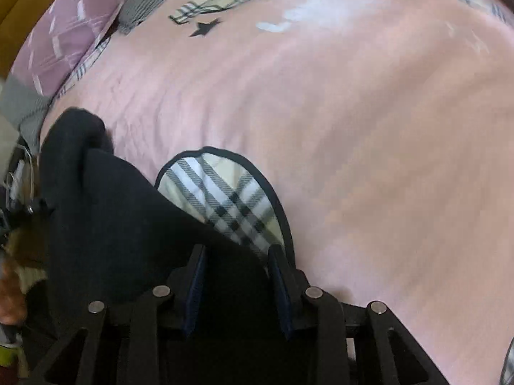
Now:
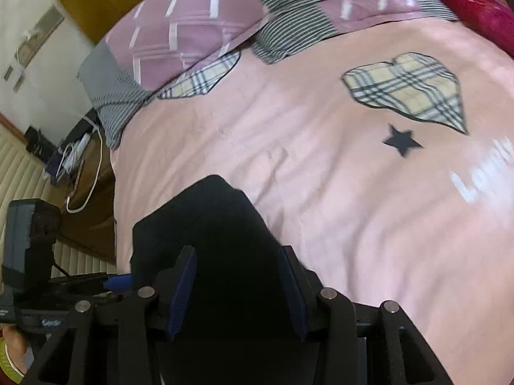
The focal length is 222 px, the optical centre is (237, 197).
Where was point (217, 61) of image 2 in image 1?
[94, 51]
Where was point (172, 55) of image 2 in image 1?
[60, 60]
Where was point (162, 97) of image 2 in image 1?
[60, 96]
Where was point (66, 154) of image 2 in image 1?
[9, 185]
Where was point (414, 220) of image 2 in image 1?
[213, 68]
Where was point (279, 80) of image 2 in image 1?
[129, 41]
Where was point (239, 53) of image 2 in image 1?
[109, 38]
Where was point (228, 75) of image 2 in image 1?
[99, 57]
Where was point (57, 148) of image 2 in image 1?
[1, 183]
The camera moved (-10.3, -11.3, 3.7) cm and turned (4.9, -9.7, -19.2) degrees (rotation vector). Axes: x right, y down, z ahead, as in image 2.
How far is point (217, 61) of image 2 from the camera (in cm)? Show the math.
In image 1: (94, 51)
Lens distortion: too large to triangulate
Depth by eye ≈ 38.3 cm
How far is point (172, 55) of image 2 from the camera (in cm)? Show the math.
In image 1: (60, 60)
Lens distortion: too large to triangulate
Depth by eye ≈ 36.8 cm
